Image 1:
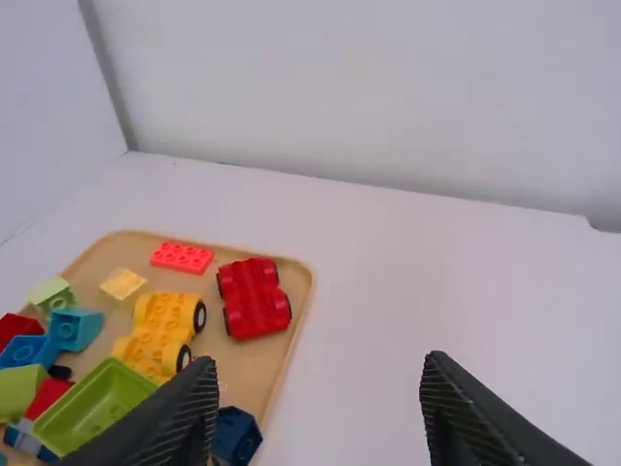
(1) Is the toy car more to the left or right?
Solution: left
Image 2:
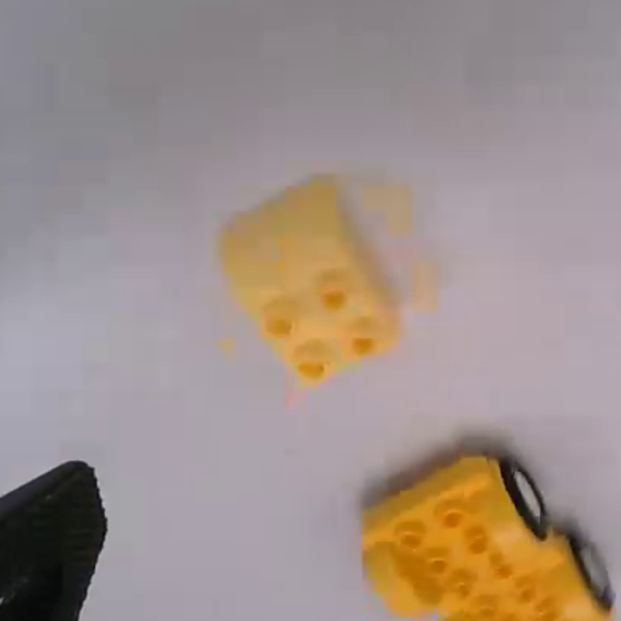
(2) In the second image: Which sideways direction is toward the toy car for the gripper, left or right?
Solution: right
